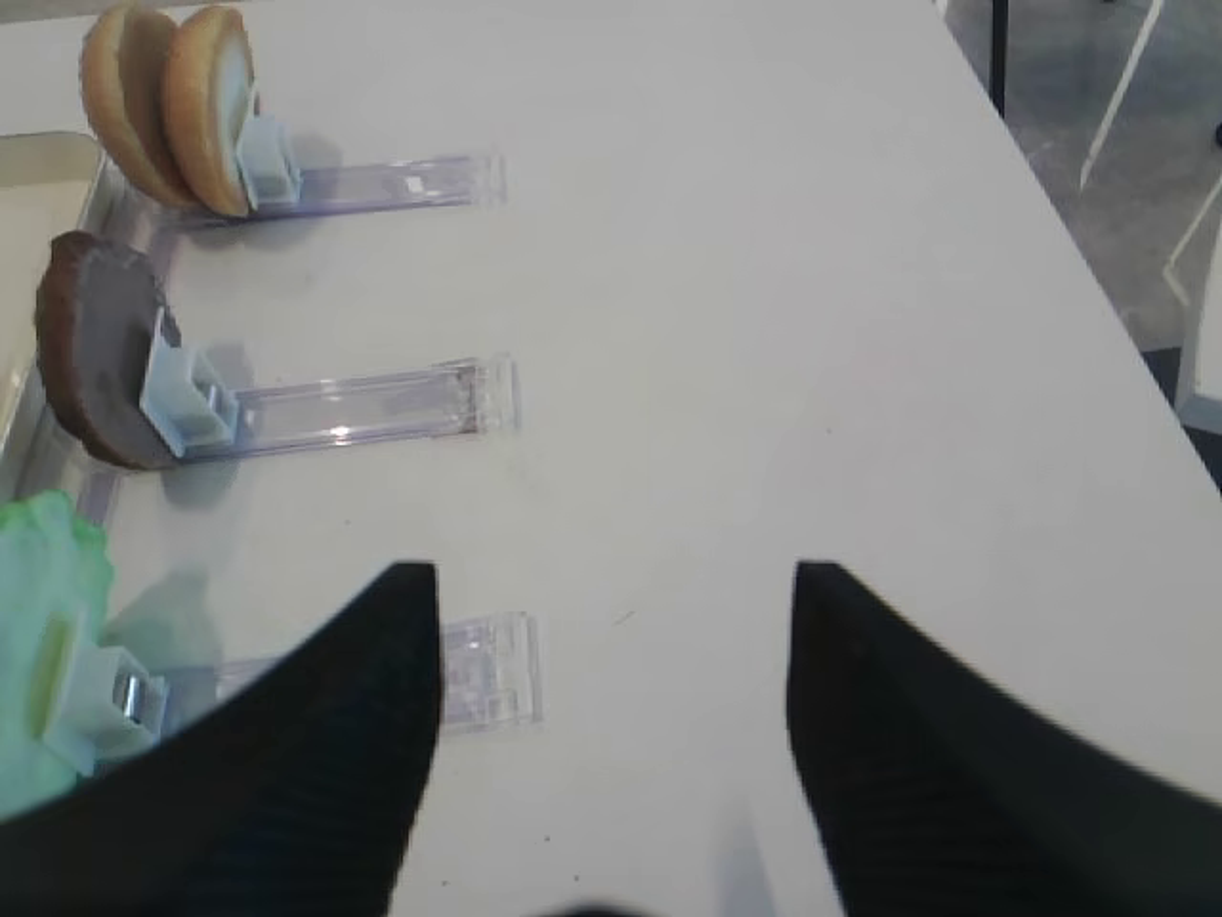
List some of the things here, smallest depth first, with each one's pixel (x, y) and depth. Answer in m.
green toy lettuce: [56, 572], 0.296 m
clear plastic rail: [493, 681], 0.328 m
toy burger bun: [98, 302], 0.335 m
clear plastic rail: [461, 396], 0.405 m
toy burger bun: [209, 75], 0.405 m
toy burger bun: [125, 52], 0.408 m
clear plastic rail: [453, 180], 0.490 m
beige tray: [50, 184], 0.502 m

